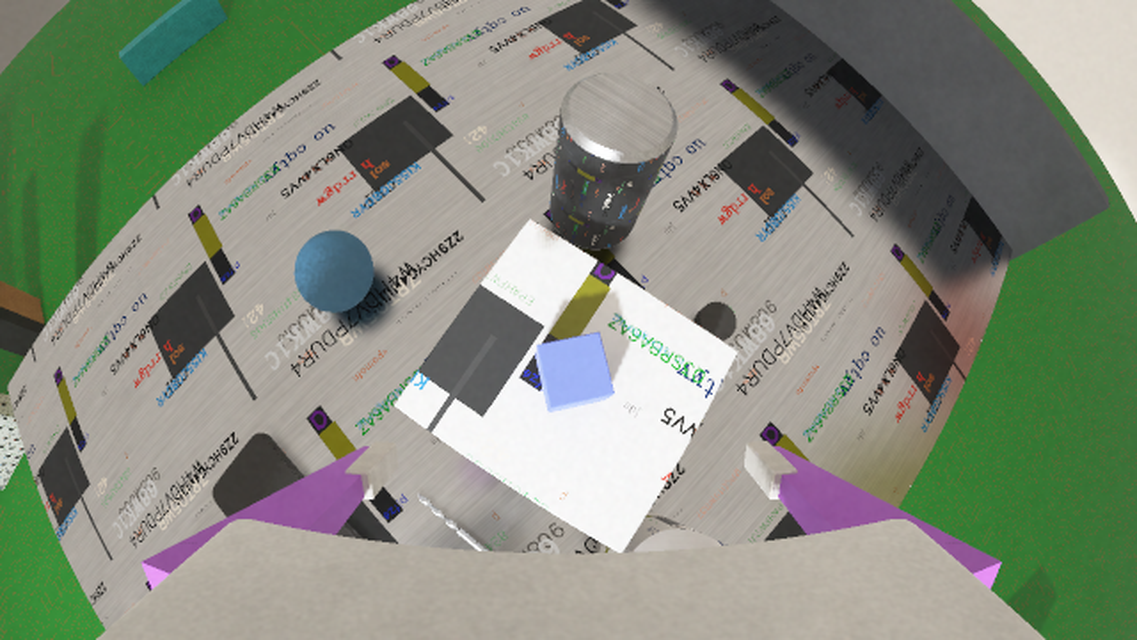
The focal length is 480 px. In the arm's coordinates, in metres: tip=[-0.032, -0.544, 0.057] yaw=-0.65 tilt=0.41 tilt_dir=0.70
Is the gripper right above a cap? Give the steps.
Cap: at (716, 320)
Going straight down, the gripper lands at: (550, 455)
Error right in the image: about 0.121 m
Error up in the image: about 0.090 m
Image right, in the arm's axes = (cos(yaw), sin(yaw)) = (cos(-0.65), sin(-0.65)) = (0.796, -0.605)
Image up, in the arm's axes = (-sin(yaw), cos(yaw)) = (0.605, 0.796)
Move = error right * image right + error up * image up = 0.121 * (0.796, -0.605) + 0.090 * (0.605, 0.796) = (0.151, -0.002) m
Goal = tip + move = (-0.032, -0.544) + (0.151, -0.002) = (0.119, -0.546) m
Distance to move = sqrt(0.151^2 + (-0.002)^2) = 0.151 m
Lined up (within 0.02 m)? 0.151 >= 0.02, so no
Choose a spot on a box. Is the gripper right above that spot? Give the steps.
Box: at (585, 443)
Going straight down, the gripper lands at: (550, 455)
Error right in the image: about 0.018 m
Error up in the image: about 0.006 m
Image right, in the arm's axes = (cos(yaw), sin(yaw)) = (cos(-0.65), sin(-0.65)) = (0.796, -0.605)
Image up, in the arm's axes = (-sin(yaw), cos(yaw)) = (0.605, 0.796)
Move = error right * image right + error up * image up = 0.018 * (0.796, -0.605) + 0.006 * (0.605, 0.796) = (0.018, -0.006) m
Goal = tip + move = (-0.032, -0.544) + (0.018, -0.006) = (-0.014, -0.550) m
Distance to move = sqrt(0.018^2 + (-0.006)^2) = 0.019 m
Lined up (within 0.02 m)? 0.019 < 0.02, so yes
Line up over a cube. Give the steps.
Cube: at (574, 372)
Going straight down, the gripper lands at: (550, 455)
Error right in the image: about 0.009 m
Error up in the image: about 0.037 m
Image right, in the arm's axes = (cos(yaw), sin(yaw)) = (cos(-0.65), sin(-0.65)) = (0.796, -0.605)
Image up, in the arm's axes = (-sin(yaw), cos(yaw)) = (0.605, 0.796)
Move = error right * image right + error up * image up = 0.009 * (0.796, -0.605) + 0.037 * (0.605, 0.796) = (0.030, 0.024) m
Goal = tip + move = (-0.032, -0.544) + (0.030, 0.024) = (-0.002, -0.520) m
Distance to move = sqrt(0.030^2 + 0.024^2) = 0.038 m
Lined up before the move (within 0.02 m)? 0.038 >= 0.02, so no
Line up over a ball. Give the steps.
Ball: at (334, 271)
Going straight down, the gripper lands at: (550, 455)
Error right in the image: about -0.135 m
Error up in the image: about 0.107 m
Image right, in the arm's axes = (cos(yaw), sin(yaw)) = (cos(-0.65), sin(-0.65)) = (0.796, -0.605)
Image up, in the arm's axes = (-sin(yaw), cos(yaw)) = (0.605, 0.796)
Move = error right * image right + error up * image up = -0.135 * (0.796, -0.605) + 0.107 * (0.605, 0.796) = (-0.043, 0.167) m
Goal = tip + move = (-0.032, -0.544) + (-0.043, 0.167) = (-0.075, -0.377) m
Distance to move = sqrt((-0.043)^2 + 0.167^2) = 0.172 m
Lined up before the move (within 0.02 m)? 0.172 >= 0.02, so no
